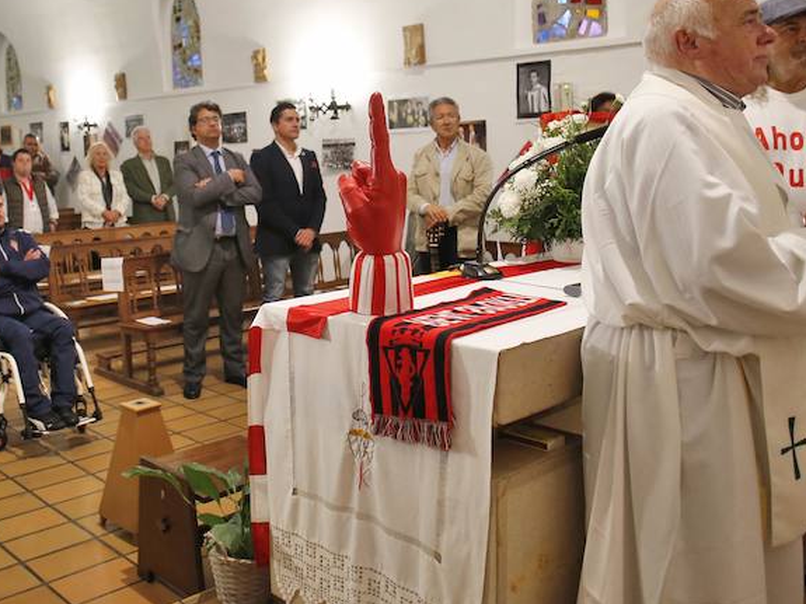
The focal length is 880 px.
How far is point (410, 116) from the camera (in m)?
7.625
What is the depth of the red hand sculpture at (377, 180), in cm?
215.6
